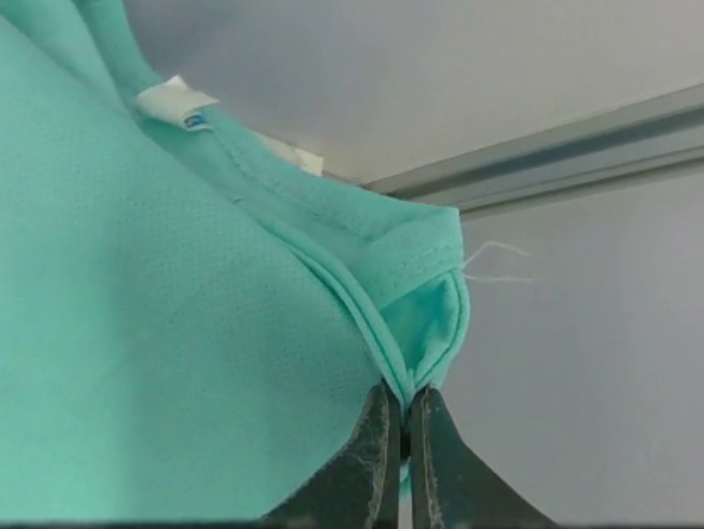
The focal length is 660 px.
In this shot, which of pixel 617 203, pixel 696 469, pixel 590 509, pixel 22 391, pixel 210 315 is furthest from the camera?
pixel 617 203

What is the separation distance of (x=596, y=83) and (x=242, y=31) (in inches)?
6.00

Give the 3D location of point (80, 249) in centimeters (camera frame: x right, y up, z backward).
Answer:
(-7.3, 0.4, -18.6)

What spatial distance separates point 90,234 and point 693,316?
0.805 feet

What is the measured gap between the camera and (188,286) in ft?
0.571

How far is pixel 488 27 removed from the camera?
258 millimetres

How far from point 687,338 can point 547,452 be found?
90 millimetres

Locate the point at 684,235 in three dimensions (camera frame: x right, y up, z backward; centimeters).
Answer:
(15.4, 1.4, -29.4)

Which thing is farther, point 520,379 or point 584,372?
point 520,379

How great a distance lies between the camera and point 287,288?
163mm

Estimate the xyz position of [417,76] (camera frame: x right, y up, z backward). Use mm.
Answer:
(30, 83, -299)

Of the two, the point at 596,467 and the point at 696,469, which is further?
the point at 596,467

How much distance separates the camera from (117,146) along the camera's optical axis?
18.0 centimetres

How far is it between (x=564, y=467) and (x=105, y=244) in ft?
0.784

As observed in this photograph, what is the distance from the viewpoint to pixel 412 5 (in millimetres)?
251

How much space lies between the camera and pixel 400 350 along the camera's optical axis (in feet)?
0.473

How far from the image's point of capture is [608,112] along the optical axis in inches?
12.25

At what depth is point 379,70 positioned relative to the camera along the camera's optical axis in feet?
0.977

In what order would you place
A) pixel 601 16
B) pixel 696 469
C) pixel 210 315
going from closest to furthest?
pixel 210 315, pixel 601 16, pixel 696 469

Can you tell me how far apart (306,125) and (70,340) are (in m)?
0.200

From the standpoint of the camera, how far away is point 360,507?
82 mm

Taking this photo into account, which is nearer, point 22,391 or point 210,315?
point 210,315

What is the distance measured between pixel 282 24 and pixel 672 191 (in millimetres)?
191
